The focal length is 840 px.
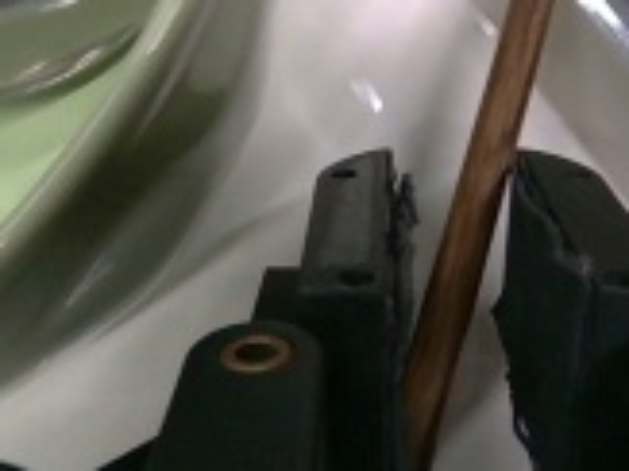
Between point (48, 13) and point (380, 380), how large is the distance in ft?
0.23

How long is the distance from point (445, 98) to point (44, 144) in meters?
0.06

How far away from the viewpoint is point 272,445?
60 mm

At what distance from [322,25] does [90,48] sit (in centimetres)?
3.6

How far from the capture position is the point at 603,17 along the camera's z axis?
105 mm

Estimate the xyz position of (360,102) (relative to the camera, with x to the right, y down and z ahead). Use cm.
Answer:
(0.7, -2.0, 12.6)

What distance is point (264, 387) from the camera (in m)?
0.07

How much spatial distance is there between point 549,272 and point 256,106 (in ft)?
0.21

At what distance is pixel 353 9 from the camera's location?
0.13m

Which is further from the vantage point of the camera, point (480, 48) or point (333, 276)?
point (480, 48)

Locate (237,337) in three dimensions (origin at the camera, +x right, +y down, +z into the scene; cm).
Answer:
(-0.6, 0.9, 7.3)

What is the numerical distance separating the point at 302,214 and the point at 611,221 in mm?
52

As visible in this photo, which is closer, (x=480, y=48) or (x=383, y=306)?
(x=383, y=306)

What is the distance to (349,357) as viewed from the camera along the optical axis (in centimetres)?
7.6

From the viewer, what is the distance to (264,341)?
7.3 cm

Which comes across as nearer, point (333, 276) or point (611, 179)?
point (333, 276)

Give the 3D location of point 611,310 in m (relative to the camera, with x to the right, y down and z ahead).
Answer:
(0.026, 0.007, 0.072)

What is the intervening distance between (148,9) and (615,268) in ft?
0.25

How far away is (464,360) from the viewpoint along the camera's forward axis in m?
0.11

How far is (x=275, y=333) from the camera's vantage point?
73mm

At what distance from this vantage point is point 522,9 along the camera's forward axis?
4.08 inches
